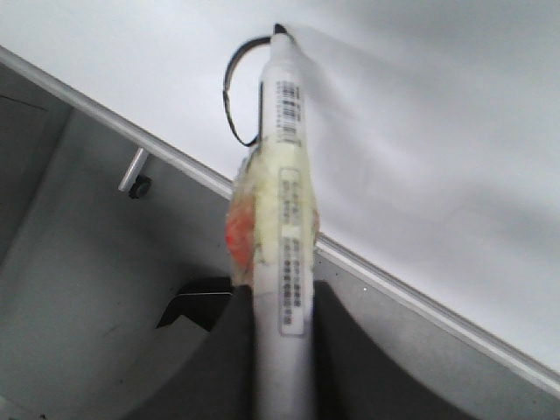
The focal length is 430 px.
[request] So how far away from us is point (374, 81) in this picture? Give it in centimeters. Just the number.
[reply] 14.5
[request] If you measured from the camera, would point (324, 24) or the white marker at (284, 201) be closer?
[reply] white marker at (284, 201)
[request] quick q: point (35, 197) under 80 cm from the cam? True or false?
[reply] false
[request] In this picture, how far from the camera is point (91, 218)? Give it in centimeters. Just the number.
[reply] 130.3
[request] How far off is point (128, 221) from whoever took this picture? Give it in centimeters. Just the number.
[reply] 126.9
